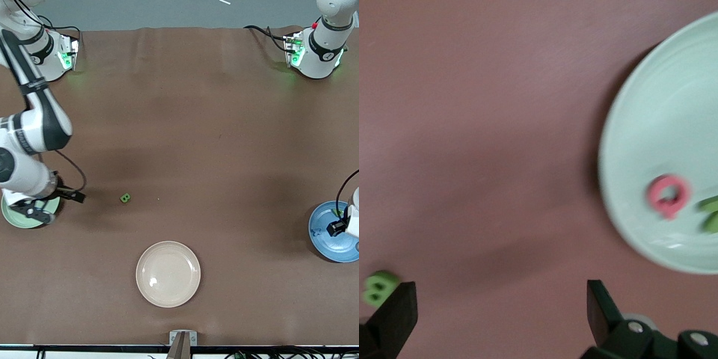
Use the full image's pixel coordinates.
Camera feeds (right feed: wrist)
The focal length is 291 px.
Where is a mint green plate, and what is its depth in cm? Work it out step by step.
Location: (676, 112)
Edges: (678, 31), (678, 270)
Size in the image = 270 − 31 = 239 px
True size ≈ 18.0 cm
Depth = focal length × true size ÷ size in the image = 291 × 18.0 ÷ 239 = 21.9 cm
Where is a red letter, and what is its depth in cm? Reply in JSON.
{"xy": [669, 196], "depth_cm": 24.2}
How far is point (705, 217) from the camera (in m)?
0.25
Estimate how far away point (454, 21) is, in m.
0.21
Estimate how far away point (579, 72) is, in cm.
22.2
